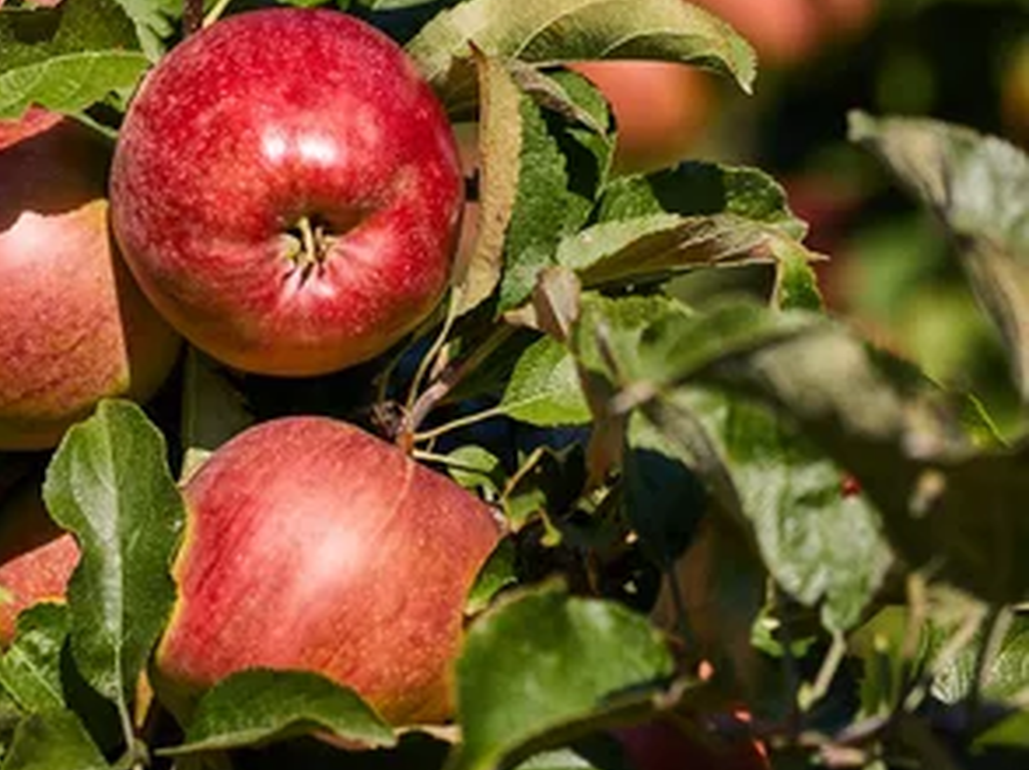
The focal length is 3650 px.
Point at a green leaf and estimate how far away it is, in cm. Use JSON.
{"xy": [575, 26], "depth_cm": 81.1}
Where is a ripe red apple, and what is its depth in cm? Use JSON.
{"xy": [288, 190], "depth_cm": 76.4}
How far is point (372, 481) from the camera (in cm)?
75.9
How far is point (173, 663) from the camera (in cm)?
75.3
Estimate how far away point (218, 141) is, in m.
0.76
